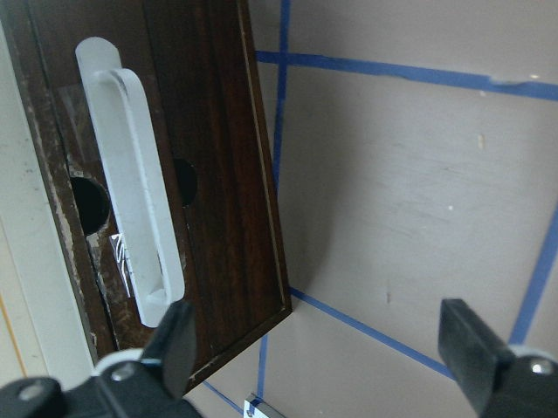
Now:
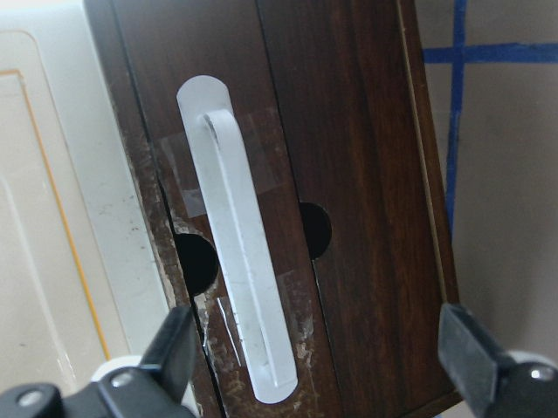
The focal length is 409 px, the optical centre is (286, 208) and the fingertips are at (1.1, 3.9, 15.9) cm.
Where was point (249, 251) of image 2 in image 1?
[150, 188]
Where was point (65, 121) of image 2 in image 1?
out of view
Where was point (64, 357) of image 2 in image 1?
out of view
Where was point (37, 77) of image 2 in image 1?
out of view
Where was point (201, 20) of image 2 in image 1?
out of view
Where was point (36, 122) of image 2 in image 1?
out of view
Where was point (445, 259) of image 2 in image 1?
[273, 210]
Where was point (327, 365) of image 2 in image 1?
[196, 293]
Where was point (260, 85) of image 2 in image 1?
[143, 55]
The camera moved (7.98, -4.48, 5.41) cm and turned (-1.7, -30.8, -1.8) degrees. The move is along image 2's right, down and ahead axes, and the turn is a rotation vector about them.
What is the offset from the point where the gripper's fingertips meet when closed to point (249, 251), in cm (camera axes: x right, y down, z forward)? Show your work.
Match in image 1: (150, 188)
Lens distortion: small
With the camera's turn undone = (150, 188) rotated by (1.7, 30.8, 1.8) degrees = (377, 176)
Disparity in x = 377 - 249 = 128 px
Pixels from centre = 377 - 286 = 91 px
Depth = (focal length × move right - pixels from centre × move ahead) / disparity = (409 × 7.98 - 91 × 5.41) / 128 = (3263.82 - 492.31) / 128 = 2771.51 / 128 = 21.7 cm
Right of the camera = (x - centre x) × depth / focal length = (249 - 286) × 21.7 / 409 = -2.0 cm
Down from the camera = (y - centre y) × depth / focal length = (251 - 208) × 21.7 / 409 = 2.3 cm
Offset = (right, down, depth) - fingertips = (-2.0, 2.3, 21.7) - (1.1, 3.9, 15.9) = (-3.1, -1.6, 5.8) cm
Between the fingers? no
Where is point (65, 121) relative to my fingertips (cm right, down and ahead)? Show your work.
Match in image 1: out of view, so can't triangulate
Depth by eye ≈ 21.7 cm
Right of the camera = (x - centre x) × depth / focal length = (65 - 286) × 21.7 / 409 = -11.7 cm
Down from the camera = (y - centre y) × depth / focal length = (121 - 208) × 21.7 / 409 = -4.6 cm
Offset = (right, down, depth) - fingertips = (-11.7, -4.6, 21.7) - (1.1, 3.9, 15.9) = (-12.8, -8.5, 5.8) cm
Between the fingers? no
